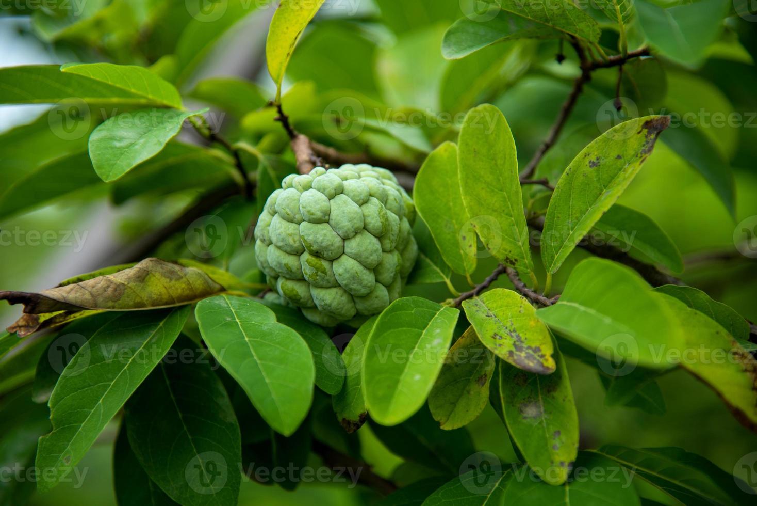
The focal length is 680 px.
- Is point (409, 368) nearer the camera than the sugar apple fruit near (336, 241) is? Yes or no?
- yes
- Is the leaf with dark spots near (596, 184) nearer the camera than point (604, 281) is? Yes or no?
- no
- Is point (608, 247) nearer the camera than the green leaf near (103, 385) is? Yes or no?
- no
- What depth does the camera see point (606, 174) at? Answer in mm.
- I'd estimate 293 mm.
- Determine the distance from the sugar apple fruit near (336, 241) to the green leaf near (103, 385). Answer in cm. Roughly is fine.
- Straight line: 12 cm.
